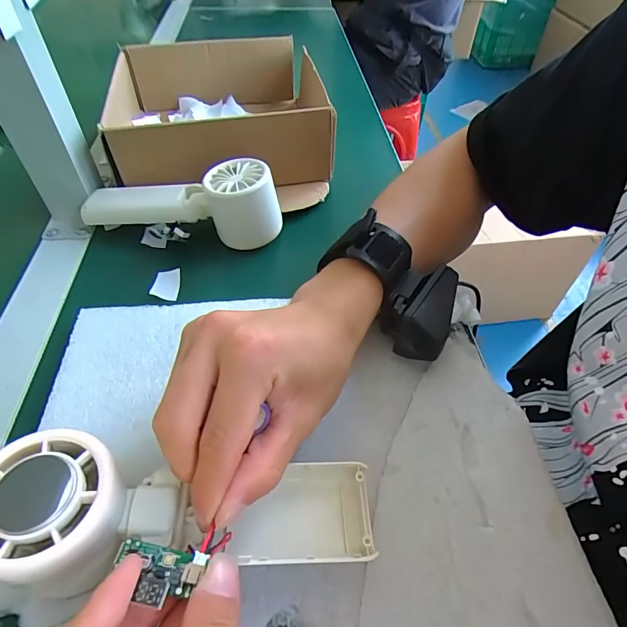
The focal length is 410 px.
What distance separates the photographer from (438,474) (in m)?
0.219

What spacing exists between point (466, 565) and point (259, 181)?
0.896 ft

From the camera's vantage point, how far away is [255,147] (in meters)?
0.367

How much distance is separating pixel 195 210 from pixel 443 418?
0.808ft

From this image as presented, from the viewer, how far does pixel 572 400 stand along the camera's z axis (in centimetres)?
24.1

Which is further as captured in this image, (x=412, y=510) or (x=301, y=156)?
(x=301, y=156)

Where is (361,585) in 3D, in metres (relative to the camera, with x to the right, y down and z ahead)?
(0.022, 0.124, 0.188)

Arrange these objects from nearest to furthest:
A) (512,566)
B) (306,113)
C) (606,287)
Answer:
1. (512,566)
2. (606,287)
3. (306,113)

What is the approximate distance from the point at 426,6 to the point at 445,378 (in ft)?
3.770

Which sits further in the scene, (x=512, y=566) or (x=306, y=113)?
(x=306, y=113)

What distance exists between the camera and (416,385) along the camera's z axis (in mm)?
256

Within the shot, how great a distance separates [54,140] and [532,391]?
0.434 metres

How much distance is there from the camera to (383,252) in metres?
0.252

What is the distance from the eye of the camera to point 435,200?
0.989ft

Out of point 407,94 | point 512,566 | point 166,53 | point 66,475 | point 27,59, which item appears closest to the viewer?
point 66,475

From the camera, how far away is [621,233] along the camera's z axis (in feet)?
0.705

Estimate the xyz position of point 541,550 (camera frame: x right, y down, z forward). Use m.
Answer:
(0.110, 0.114, 0.198)

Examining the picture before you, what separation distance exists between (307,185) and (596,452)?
1.050 ft

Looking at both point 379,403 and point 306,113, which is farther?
point 306,113

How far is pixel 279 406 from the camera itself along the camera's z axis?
0.183m

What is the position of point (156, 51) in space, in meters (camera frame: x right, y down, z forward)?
(-0.178, -0.297, 0.466)

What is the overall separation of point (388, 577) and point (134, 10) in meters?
1.288

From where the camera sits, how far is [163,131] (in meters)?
0.351
